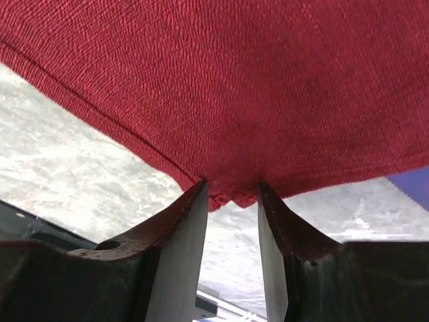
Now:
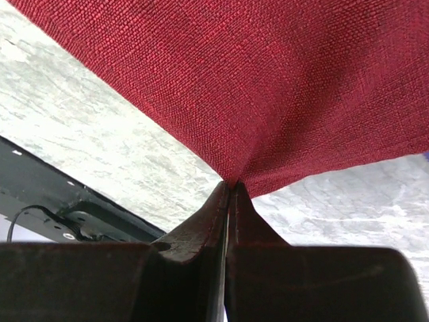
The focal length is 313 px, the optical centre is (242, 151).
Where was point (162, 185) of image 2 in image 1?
[118, 211]
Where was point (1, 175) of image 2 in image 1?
out of view
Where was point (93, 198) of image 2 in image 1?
[47, 229]
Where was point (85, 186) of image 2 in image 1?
[37, 217]
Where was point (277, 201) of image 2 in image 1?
[239, 222]
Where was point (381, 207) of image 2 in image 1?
[343, 221]
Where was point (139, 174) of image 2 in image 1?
[92, 202]
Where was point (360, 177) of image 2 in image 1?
[318, 193]
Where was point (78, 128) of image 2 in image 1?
[18, 158]
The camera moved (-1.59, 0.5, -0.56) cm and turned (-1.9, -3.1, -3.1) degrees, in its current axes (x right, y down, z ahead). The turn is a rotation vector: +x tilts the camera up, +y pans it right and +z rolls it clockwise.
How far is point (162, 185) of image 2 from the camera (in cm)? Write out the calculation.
Same point in image 1: (118, 211)
Lens distortion: small
Corrected for the turn = (118, 211) rotated by (1.9, 3.1, 3.1) degrees = (135, 193)
Shift in x = 135 - 162 = -27 px
Pixels from centre = 135 - 242 = -107 px
Depth = (focal length * move right - pixels from centre * move ahead) / shift = (313 * (-1.59) - (-107) * (-0.56)) / (-27) = (-497.67 - 59.92) / (-27) = -557.59 / (-27) = 20.7 cm
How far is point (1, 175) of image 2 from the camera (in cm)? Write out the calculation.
Same point in image 1: out of view, so can't triangulate
Depth by eye ~ 21.7 cm
